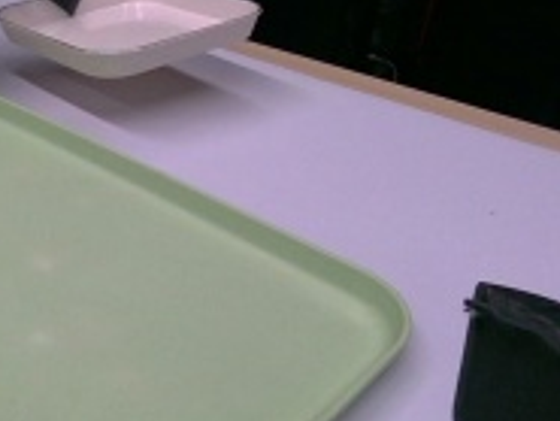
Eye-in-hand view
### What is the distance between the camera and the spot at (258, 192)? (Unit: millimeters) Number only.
376

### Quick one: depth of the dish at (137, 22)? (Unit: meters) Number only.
0.518

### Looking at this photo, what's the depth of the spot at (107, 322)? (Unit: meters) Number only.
0.259

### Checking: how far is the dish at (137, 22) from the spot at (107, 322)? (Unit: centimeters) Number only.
32.6

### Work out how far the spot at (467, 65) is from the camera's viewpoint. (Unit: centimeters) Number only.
176.3

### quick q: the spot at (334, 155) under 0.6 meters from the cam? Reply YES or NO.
YES

